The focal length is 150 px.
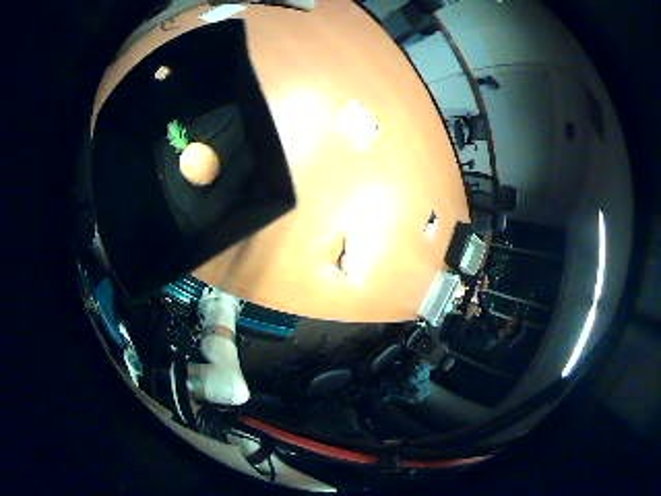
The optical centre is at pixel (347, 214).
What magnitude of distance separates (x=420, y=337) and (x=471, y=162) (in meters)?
2.67

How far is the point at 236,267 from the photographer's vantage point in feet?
1.19

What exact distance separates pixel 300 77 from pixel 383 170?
0.47 meters

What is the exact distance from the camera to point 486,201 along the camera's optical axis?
263.7 centimetres

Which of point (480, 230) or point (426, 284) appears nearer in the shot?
point (426, 284)

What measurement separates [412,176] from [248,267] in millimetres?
794

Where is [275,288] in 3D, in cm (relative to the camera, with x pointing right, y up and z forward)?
(-23.5, -24.8, 43.5)

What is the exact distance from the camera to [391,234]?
28.09 inches

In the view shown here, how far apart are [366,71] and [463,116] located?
249.3 centimetres

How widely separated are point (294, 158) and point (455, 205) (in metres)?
1.36

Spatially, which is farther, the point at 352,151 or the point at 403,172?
the point at 403,172

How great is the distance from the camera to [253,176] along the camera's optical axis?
1.179ft

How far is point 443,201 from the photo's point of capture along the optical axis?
1024 mm

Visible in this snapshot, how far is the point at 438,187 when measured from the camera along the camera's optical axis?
0.95 meters

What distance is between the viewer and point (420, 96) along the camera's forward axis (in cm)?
75.2

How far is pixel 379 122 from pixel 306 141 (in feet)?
1.10

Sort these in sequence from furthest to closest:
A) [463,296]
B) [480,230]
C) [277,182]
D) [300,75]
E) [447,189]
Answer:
1. [480,230]
2. [463,296]
3. [447,189]
4. [300,75]
5. [277,182]

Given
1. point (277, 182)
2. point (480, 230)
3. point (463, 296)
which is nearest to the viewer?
point (277, 182)

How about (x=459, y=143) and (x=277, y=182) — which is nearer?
(x=277, y=182)

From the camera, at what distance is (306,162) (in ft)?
1.46

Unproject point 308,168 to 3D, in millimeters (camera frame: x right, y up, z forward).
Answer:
(-122, 129, 452)

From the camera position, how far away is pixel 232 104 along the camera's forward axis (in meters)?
0.29

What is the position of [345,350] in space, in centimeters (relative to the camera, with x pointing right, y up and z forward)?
(-4.2, -202.3, 175.1)
